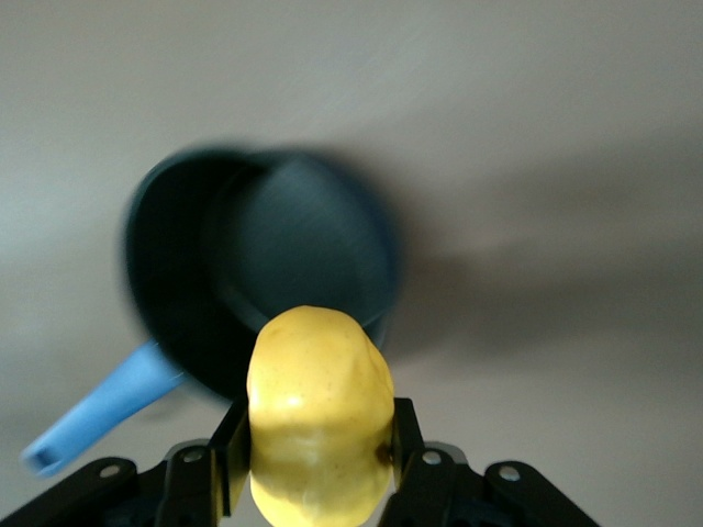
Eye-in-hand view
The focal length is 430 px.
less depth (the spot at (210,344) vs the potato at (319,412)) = The potato at (319,412)
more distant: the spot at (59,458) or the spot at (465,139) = The spot at (59,458)
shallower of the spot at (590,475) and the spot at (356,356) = The spot at (356,356)
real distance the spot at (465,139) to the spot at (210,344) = 213 millimeters
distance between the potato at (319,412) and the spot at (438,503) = 43 millimeters
